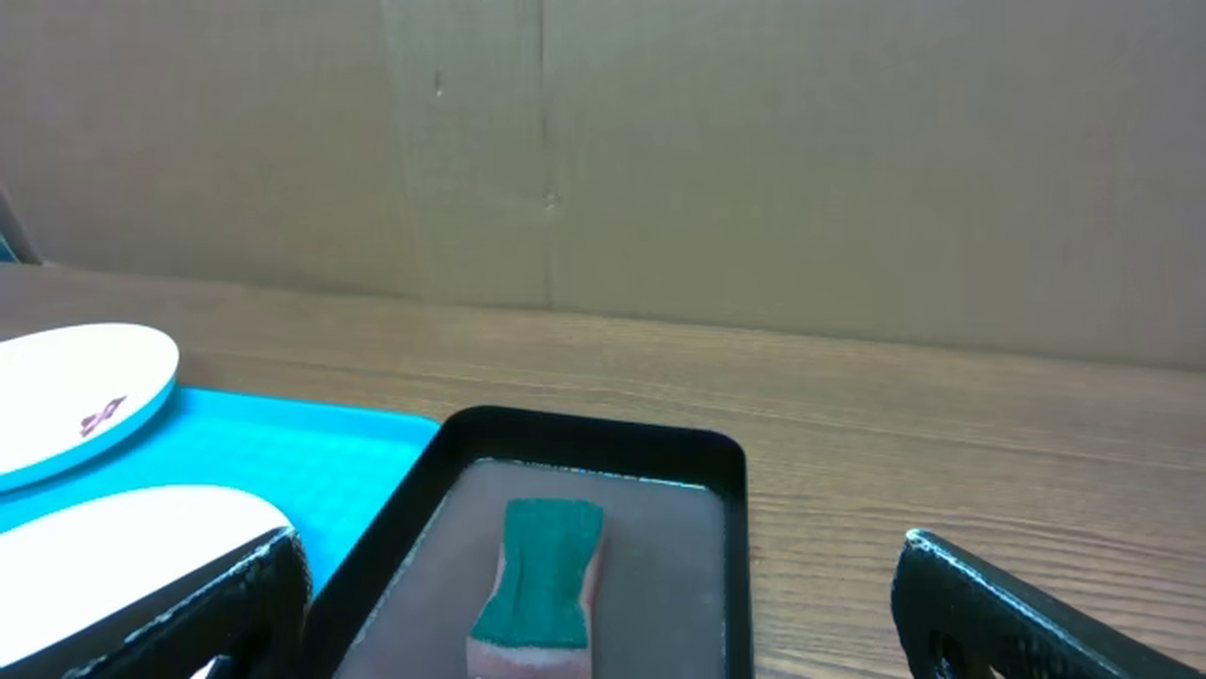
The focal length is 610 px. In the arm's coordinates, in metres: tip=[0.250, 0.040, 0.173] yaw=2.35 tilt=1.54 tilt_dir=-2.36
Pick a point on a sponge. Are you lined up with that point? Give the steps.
Sponge: pixel (541, 564)
Where the gripper would land, going straight down: below the image
Error right in the image ≈ -0.026 m
Error up in the image ≈ 0.148 m
Image right, in the arm's axes = (cos(yaw), sin(yaw)) = (cos(2.35), sin(2.35)) = (-0.703, 0.711)
Image up, in the arm's axes = (-sin(yaw), cos(yaw)) = (-0.711, -0.703)
Move = error right × image right + error up × image up = -0.026 × (-0.703, 0.711) + 0.148 × (-0.711, -0.703) = (-0.087, -0.123) m
New position = tip + move = (0.250, 0.040) + (-0.087, -0.123) = (0.163, -0.083) m
Distance to move = √((-0.087)² + (-0.123)²) = 0.151 m
Lined up (within 0.02 m)? 0.151 ≥ 0.02, so no
